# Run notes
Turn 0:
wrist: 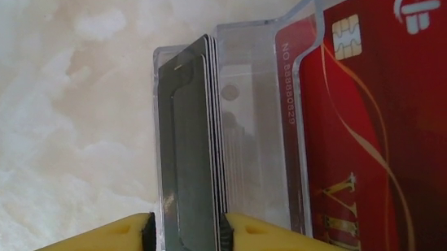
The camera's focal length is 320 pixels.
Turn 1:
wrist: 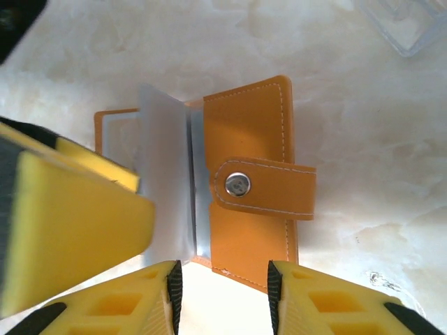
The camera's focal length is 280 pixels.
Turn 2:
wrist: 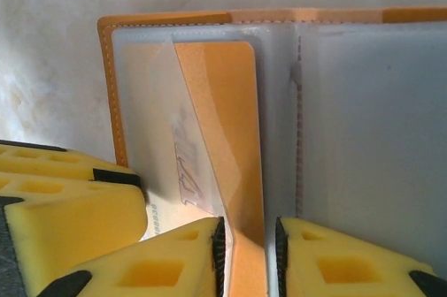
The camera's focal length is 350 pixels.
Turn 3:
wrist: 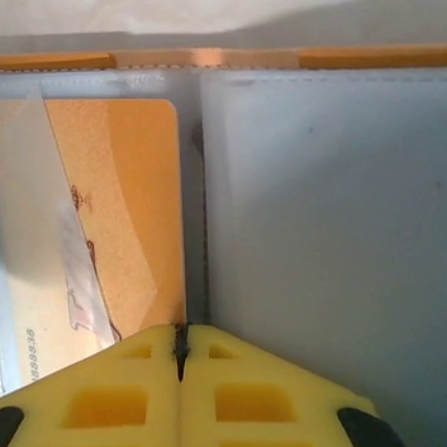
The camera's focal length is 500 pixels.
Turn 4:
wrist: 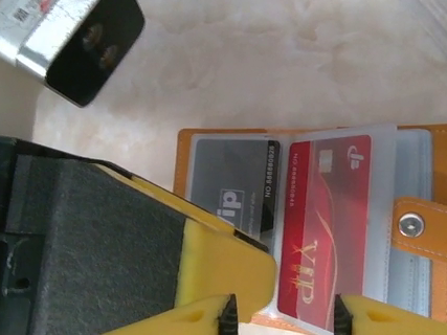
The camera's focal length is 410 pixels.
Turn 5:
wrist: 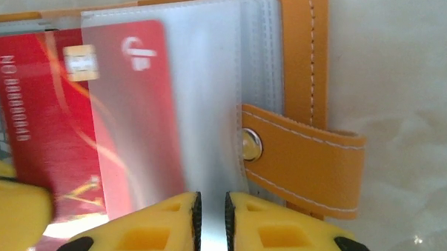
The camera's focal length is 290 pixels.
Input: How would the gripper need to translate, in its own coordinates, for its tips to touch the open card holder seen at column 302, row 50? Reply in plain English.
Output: Roughly 2.4 centimeters to the right, 4.9 centimeters up and 0.8 centimeters forward.
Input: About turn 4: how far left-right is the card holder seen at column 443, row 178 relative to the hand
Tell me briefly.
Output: About 7.0 centimeters to the right, I think.
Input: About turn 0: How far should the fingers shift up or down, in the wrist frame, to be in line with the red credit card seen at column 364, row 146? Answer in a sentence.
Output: Jog 2.8 centimeters up.
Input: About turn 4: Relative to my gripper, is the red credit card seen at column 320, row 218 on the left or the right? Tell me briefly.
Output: Going by the photo, right.
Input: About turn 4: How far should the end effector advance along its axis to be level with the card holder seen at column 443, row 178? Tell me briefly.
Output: 9.0 centimeters from the fingertips.
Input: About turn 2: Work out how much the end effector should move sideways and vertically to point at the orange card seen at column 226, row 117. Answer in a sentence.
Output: You'd go 0.6 centimeters to the left and 2.9 centimeters up.
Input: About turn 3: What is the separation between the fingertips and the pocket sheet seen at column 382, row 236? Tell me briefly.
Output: My estimate: 4.4 centimeters.
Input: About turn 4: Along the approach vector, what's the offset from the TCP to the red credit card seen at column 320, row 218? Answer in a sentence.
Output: The red credit card seen at column 320, row 218 is 9.1 centimeters ahead.
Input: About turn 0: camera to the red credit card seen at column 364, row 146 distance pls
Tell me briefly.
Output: Close to 8.2 centimeters.
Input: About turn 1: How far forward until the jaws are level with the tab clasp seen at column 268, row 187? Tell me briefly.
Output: Around 3.0 centimeters forward.
